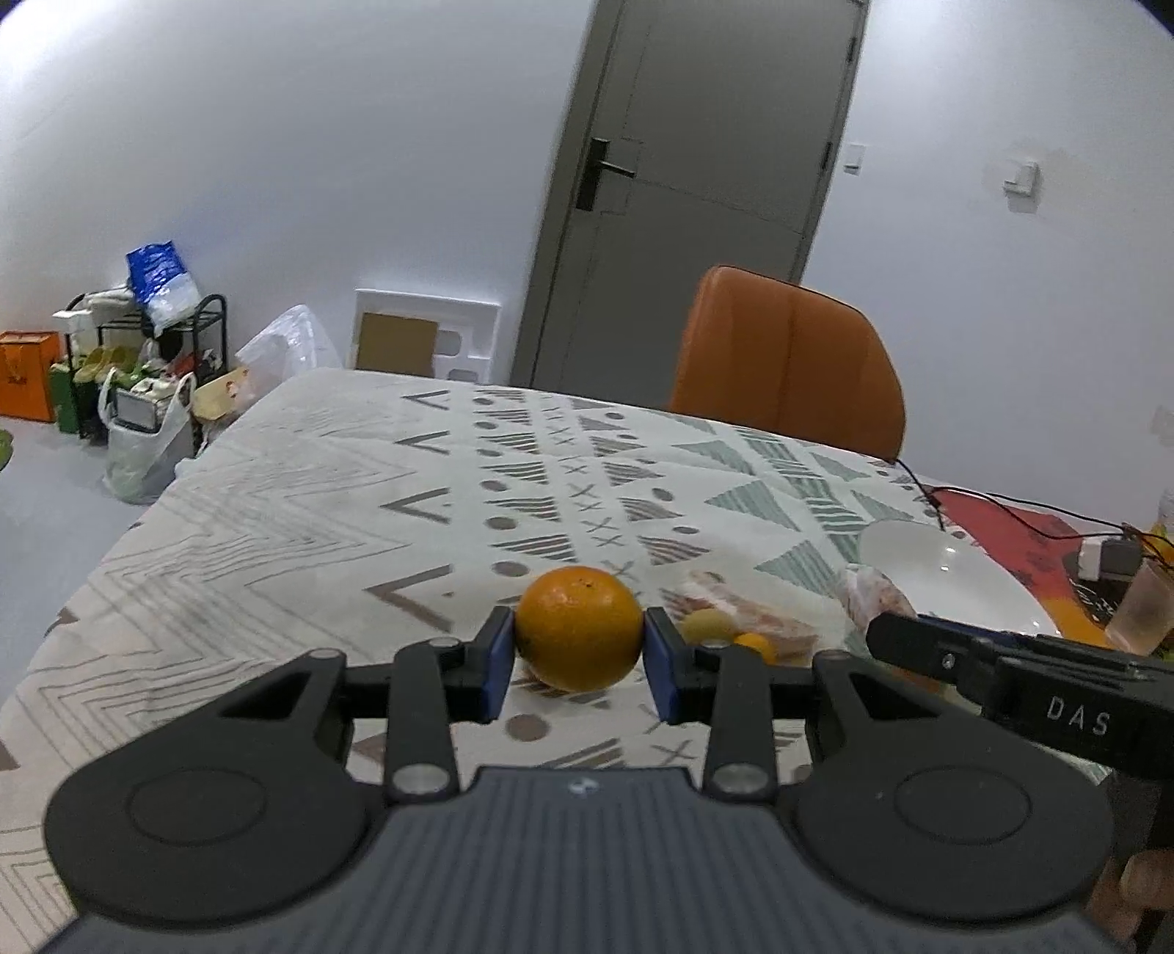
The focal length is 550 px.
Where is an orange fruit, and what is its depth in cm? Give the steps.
Pixel: (577, 621)
Endpoints: (578, 566), (578, 691)
Apparent size = 691 − 566 = 125 px
Real size ≈ 3.3 cm
Depth = focal length × real size ÷ apparent size = 550 × 3.3 ÷ 125 = 14.5 cm
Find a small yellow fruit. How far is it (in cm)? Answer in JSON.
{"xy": [703, 624], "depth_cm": 27.1}
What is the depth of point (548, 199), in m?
1.481
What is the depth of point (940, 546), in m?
0.381
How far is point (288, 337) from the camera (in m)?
1.369
